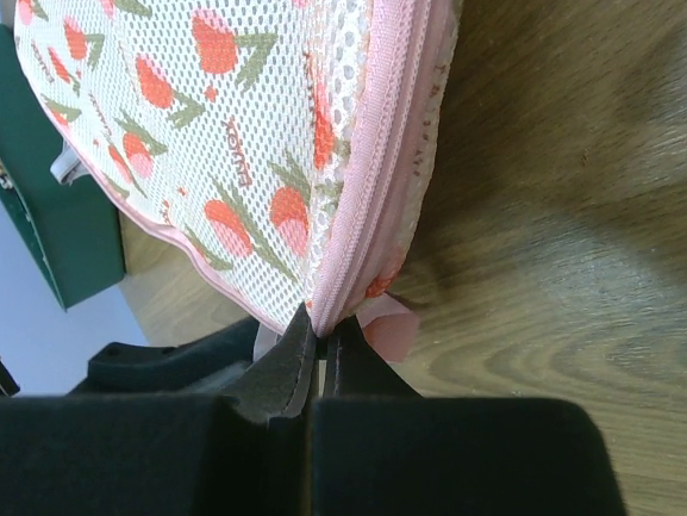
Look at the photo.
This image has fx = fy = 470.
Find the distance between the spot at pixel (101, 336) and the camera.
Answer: 724 millimeters
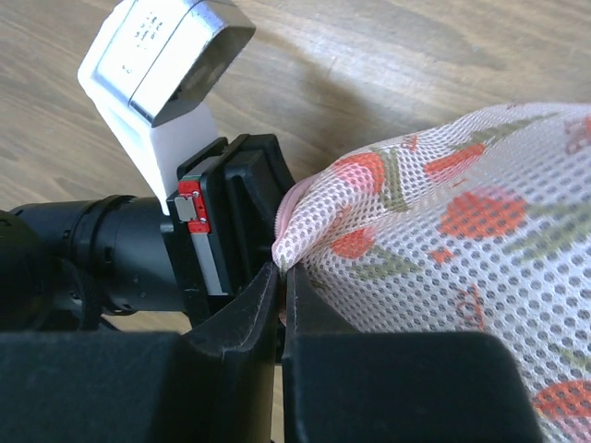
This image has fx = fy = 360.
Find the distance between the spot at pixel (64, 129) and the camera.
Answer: 313 millimeters
